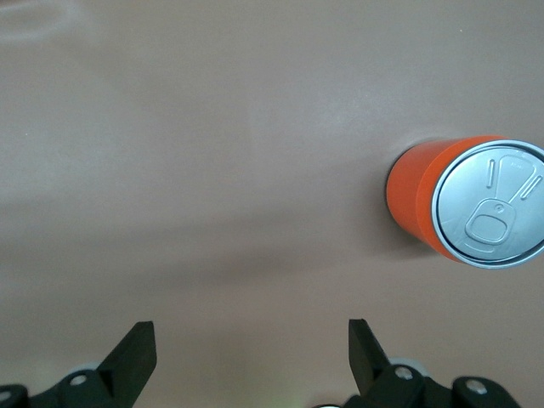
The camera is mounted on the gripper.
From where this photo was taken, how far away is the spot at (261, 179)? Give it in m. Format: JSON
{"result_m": 0.640}
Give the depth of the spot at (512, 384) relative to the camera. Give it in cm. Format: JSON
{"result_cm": 65.7}
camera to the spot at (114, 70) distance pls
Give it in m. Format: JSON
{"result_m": 0.632}
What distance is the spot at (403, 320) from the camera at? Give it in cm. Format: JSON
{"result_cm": 65.8}
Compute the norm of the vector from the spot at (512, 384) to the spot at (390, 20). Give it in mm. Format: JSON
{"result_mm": 743}
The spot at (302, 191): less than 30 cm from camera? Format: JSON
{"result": false}
